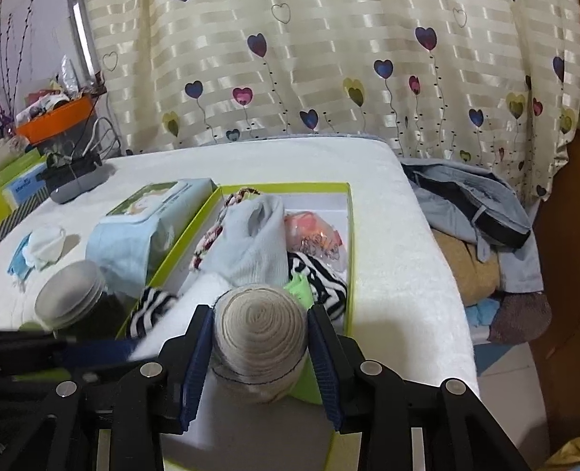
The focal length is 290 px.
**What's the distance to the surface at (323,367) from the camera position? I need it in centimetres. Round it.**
9 centimetres or so.

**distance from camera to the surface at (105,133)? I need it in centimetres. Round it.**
About 79 centimetres.

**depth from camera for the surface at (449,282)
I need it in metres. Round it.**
Estimated at 0.22 metres.

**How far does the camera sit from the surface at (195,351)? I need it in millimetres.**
Roughly 85 millimetres from the viewpoint.

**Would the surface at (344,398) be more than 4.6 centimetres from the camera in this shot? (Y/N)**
Y

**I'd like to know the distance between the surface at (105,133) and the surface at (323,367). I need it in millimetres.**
It's about 1017 millimetres.

